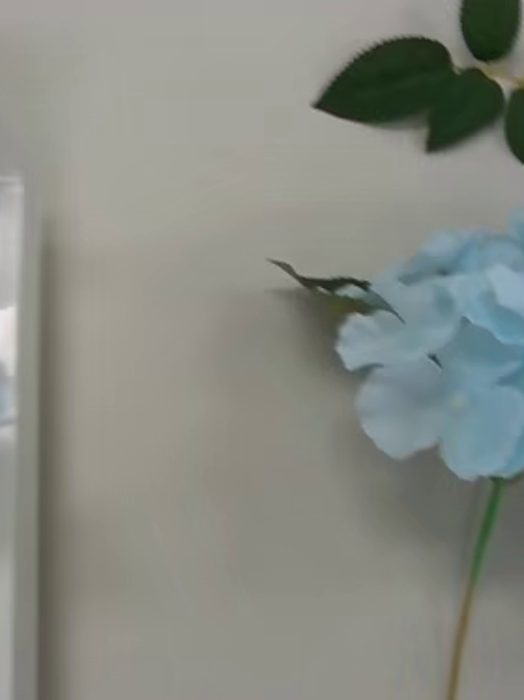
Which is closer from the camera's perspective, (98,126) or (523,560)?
(523,560)

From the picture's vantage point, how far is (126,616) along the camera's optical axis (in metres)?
0.303

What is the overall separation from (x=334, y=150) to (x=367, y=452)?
160 mm

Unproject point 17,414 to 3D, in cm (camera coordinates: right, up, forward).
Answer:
(-9.7, -2.6, 28.6)

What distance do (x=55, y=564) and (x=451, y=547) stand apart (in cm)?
17.4

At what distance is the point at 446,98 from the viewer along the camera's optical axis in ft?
1.294

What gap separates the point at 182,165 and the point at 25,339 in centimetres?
13.0

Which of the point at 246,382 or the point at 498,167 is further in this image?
the point at 498,167

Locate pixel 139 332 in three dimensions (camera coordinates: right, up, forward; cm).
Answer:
(-5.8, 0.8, 34.6)

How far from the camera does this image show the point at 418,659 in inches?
12.15

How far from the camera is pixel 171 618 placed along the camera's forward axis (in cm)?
30.5

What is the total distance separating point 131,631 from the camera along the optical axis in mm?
301

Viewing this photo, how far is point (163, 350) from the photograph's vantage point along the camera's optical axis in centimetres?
34.4

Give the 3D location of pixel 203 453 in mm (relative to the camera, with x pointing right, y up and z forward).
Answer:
(-27, -47, 329)

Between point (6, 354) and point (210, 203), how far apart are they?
0.133 meters

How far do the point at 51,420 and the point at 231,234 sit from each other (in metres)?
0.126

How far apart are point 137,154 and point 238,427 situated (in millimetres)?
152

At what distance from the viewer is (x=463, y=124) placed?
394 millimetres

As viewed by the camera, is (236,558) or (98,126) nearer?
(236,558)

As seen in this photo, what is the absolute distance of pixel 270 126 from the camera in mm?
390

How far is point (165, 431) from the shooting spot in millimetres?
331
